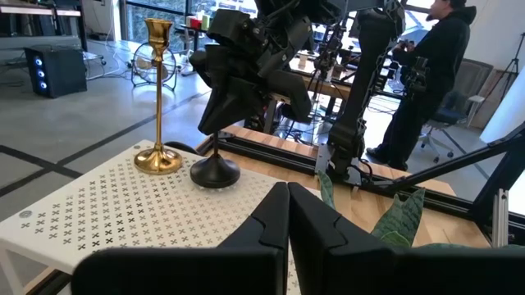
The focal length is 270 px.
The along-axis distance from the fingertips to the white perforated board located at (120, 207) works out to 16.7 cm.
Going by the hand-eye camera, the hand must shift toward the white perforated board down.
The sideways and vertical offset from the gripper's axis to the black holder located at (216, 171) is 7.8 cm to the left and 9.9 cm down.
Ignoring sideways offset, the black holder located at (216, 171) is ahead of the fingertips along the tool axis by 24.1 cm.
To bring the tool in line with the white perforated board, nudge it left.
